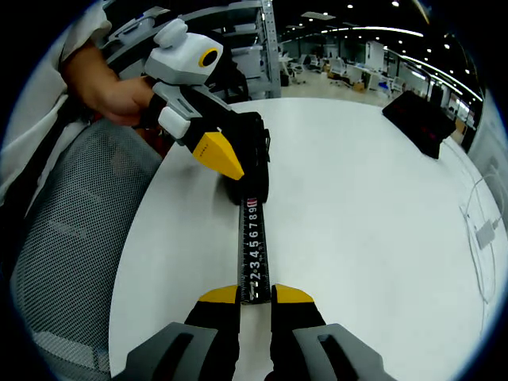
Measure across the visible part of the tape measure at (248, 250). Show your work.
Actual span: about 2.2 cm
Opposite edges: (239, 252), (266, 249)
Span in pixels = sqrt((266 - 239)^2 + (252 - 249)^2) = 27 px
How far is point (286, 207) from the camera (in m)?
0.176
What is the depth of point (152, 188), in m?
0.226
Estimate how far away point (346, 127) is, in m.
0.272
